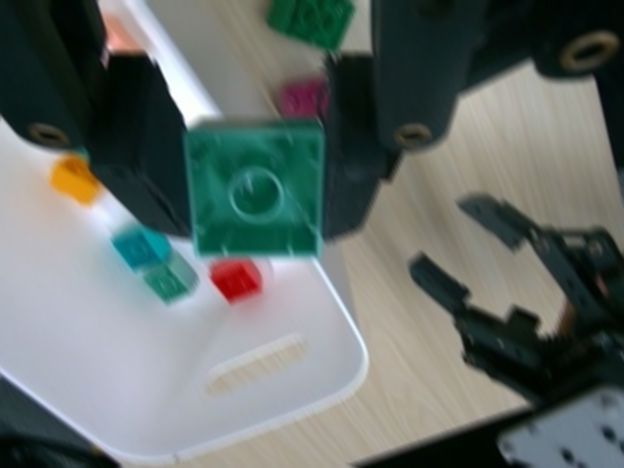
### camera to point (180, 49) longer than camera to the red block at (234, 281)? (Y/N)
N

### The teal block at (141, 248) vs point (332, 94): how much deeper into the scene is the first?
10.0 inches

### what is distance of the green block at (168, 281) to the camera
13.8 inches

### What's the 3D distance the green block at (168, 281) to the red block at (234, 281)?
2.2 inches

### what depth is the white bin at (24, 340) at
9.4 inches

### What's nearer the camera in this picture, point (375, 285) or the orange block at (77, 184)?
the orange block at (77, 184)

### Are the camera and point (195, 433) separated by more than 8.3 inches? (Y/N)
Y

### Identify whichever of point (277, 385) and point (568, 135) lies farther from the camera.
point (568, 135)

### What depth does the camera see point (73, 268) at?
11.6 inches

